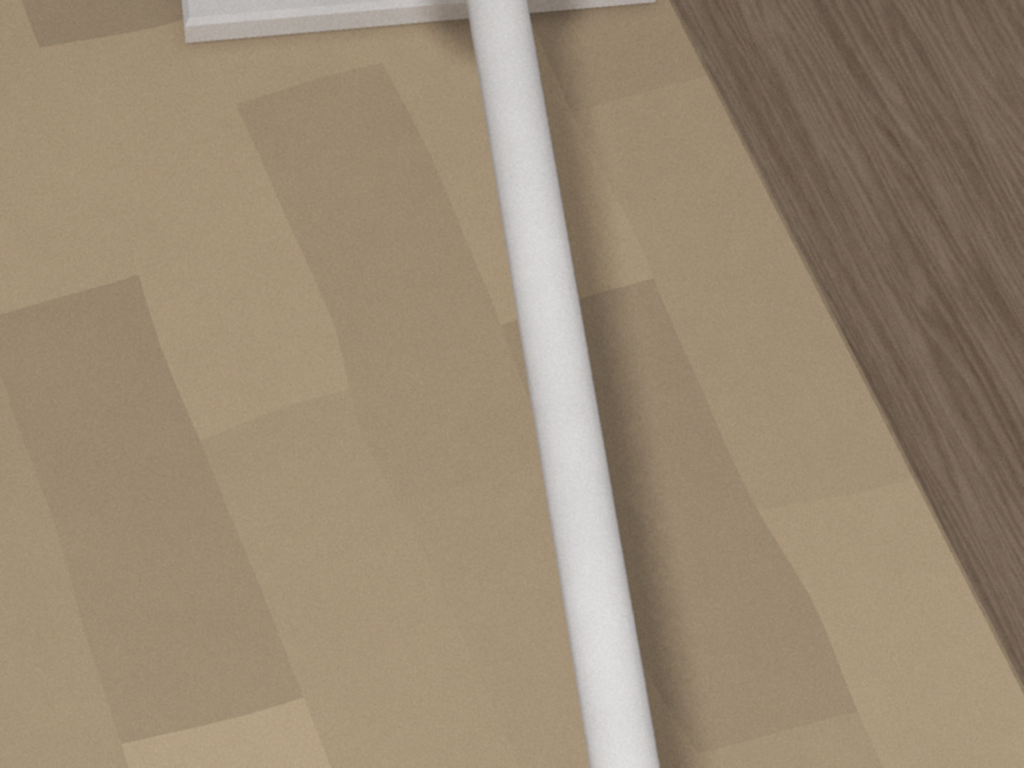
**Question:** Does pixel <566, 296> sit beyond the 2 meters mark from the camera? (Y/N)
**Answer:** N

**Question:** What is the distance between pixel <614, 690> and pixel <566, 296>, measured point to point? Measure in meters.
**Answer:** 0.12 meters

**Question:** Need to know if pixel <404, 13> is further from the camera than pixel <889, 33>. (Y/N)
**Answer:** N

